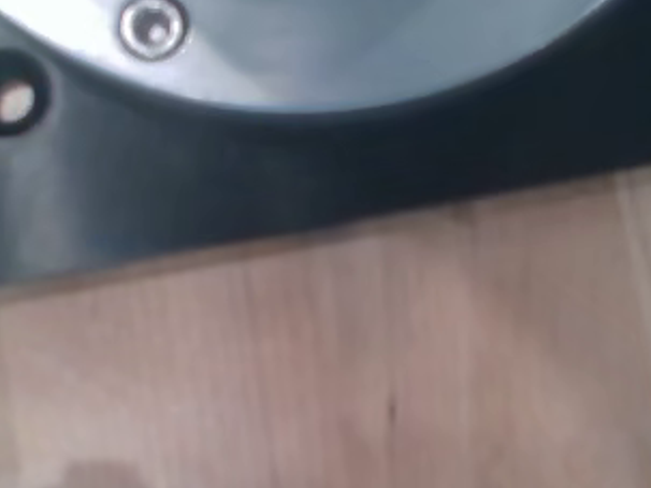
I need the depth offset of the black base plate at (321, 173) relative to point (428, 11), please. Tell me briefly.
Approximately 2.5 cm.

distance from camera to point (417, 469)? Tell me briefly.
Maybe 17.0 cm.

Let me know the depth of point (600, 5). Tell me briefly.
Approximately 15.6 cm.

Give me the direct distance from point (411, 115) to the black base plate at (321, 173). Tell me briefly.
Roughly 1.7 cm.

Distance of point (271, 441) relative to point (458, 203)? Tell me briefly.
Around 4.0 cm, point to point.

